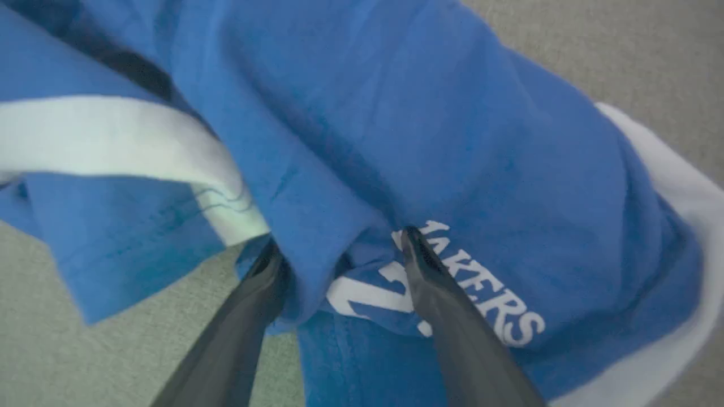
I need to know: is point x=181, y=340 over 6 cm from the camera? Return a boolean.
true
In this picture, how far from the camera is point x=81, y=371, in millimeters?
It's about 121 mm away.
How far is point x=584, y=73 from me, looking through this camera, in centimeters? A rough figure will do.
Maybe 12 cm.
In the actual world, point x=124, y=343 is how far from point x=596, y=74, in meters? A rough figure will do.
Around 0.25 m.
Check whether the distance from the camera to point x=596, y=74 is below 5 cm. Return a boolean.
false
